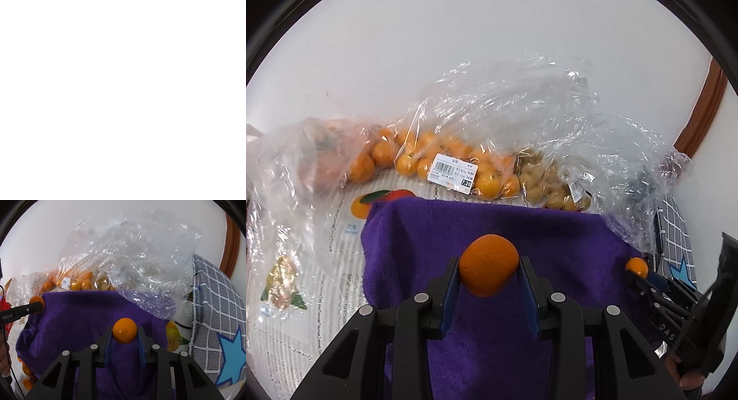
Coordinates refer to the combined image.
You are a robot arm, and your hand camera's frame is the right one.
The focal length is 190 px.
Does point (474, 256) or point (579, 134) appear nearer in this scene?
point (474, 256)

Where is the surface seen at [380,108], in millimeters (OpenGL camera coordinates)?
(-175, 171, -234)

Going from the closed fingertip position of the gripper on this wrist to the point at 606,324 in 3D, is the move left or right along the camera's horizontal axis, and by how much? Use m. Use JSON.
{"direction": "right", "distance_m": 0.049}

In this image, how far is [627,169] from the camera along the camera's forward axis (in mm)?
227

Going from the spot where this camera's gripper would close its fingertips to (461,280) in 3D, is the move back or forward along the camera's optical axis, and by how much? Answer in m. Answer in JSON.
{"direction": "back", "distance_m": 0.019}

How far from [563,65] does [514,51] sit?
8.7 cm

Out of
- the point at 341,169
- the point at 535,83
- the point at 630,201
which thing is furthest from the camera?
the point at 630,201

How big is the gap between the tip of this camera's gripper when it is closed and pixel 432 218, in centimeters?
7.9

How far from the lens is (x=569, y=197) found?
0.808 ft

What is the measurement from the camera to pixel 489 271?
10.7cm

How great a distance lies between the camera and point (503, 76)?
0.196m

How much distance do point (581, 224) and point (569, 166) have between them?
82 millimetres

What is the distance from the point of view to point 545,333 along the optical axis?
65 millimetres

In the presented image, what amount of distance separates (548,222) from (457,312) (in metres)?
0.138

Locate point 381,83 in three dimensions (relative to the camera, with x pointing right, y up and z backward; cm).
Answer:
(-16.6, 20.0, -20.5)

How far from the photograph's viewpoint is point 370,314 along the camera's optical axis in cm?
6.1

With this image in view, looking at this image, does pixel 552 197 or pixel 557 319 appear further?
pixel 552 197

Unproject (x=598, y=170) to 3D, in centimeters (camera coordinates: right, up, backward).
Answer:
(15.9, 6.2, -23.7)

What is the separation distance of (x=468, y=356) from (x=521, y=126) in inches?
11.09

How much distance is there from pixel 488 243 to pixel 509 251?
0.046ft

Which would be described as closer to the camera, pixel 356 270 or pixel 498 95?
pixel 356 270

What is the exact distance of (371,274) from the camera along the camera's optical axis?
0.120m

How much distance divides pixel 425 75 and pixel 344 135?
5.67 inches

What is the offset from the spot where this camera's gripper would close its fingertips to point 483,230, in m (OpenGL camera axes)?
(-0.005, 0.017, -0.067)

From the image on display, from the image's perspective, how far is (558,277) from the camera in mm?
196

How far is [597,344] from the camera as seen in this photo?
5.8 cm

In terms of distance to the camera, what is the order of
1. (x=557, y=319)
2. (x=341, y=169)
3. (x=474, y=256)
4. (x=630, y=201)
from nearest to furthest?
(x=557, y=319) → (x=474, y=256) → (x=341, y=169) → (x=630, y=201)
